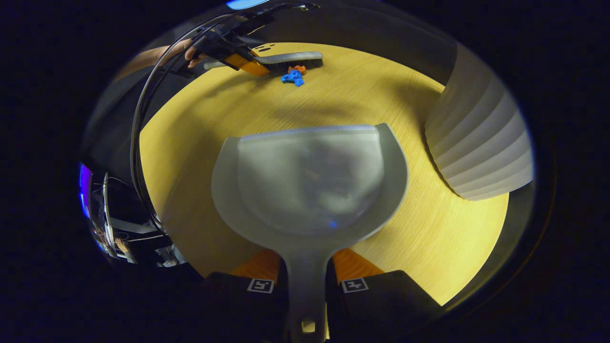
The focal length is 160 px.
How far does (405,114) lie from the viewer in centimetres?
20.1

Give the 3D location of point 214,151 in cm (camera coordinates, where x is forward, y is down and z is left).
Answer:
(22.1, -4.6, 15.3)

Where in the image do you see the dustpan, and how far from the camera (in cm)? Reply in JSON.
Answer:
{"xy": [310, 181], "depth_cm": 16.5}

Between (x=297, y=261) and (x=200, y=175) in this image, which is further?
(x=200, y=175)

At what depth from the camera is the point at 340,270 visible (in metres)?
0.085

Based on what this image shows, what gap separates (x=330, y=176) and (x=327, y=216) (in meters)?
0.048

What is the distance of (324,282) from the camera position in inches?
3.03

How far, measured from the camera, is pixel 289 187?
0.166 m

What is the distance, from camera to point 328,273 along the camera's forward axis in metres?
0.084

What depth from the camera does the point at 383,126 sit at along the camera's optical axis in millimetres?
157

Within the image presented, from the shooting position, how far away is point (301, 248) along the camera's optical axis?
0.112 metres

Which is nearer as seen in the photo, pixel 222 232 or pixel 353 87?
pixel 222 232

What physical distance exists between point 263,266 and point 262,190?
9.7 centimetres

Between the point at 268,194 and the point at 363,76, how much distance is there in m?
0.326

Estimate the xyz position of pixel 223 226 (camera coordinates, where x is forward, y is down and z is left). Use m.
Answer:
(0.177, 0.080, 0.113)

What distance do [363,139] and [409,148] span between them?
0.080 m

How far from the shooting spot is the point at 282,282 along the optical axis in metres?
0.073

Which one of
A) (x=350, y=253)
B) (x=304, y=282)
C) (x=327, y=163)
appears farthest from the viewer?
(x=327, y=163)
